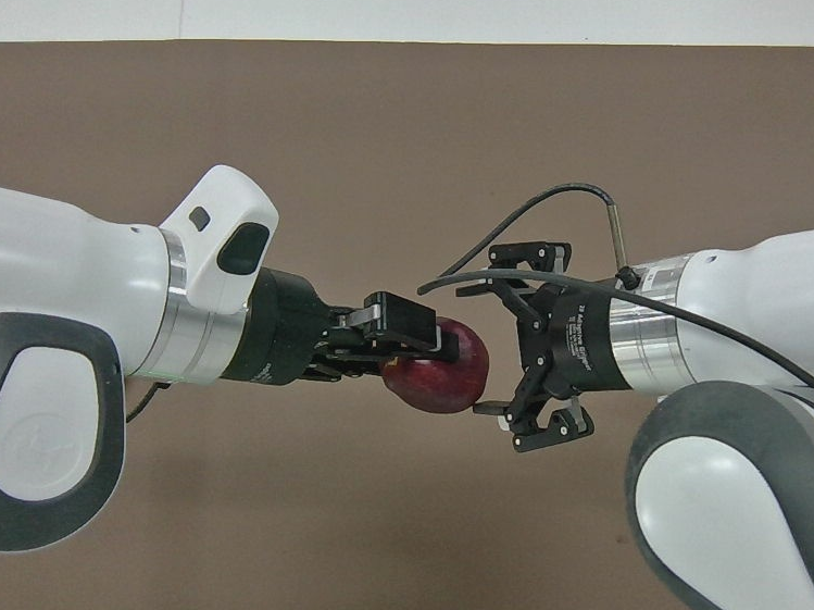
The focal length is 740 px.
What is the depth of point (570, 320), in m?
0.484
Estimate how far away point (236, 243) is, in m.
0.416
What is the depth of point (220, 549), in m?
0.846
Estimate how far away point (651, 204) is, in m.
0.903
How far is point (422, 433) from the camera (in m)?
0.862
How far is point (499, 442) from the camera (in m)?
0.863
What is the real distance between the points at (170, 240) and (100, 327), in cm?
6.5
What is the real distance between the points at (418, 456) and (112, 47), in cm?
63.6
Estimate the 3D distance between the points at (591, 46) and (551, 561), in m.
0.628
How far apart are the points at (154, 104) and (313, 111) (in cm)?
19.6
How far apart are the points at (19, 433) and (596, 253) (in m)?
0.667
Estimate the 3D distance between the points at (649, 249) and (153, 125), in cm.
62.4
